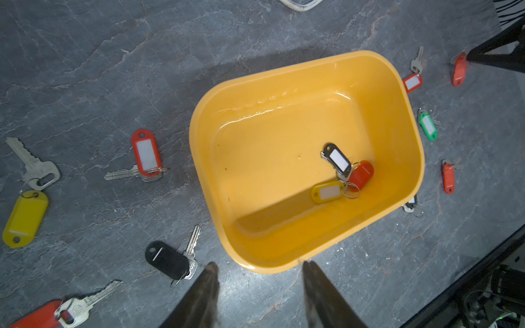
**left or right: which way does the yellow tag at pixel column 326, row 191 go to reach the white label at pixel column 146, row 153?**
left

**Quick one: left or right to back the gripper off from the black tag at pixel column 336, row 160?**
left

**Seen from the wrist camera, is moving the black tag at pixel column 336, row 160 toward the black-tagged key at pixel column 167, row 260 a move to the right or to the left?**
left

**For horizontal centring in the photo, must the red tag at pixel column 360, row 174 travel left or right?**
left

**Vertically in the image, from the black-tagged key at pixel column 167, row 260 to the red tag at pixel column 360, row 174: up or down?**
up

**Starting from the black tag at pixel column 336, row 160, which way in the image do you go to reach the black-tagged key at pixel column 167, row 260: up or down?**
down

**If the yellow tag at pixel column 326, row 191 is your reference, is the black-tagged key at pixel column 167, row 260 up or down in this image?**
down

